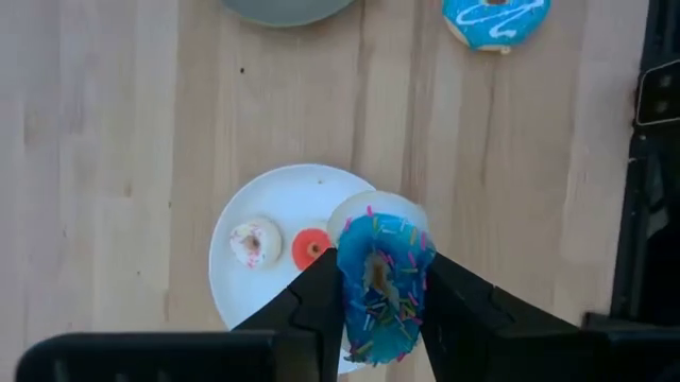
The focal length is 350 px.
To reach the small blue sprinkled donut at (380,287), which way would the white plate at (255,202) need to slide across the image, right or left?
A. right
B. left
A.
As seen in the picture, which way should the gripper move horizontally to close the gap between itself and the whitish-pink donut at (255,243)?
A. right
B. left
B.
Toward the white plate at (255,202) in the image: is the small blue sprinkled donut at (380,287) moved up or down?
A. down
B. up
B.
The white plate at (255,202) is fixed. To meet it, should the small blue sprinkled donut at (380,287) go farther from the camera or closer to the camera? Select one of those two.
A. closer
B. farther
B.
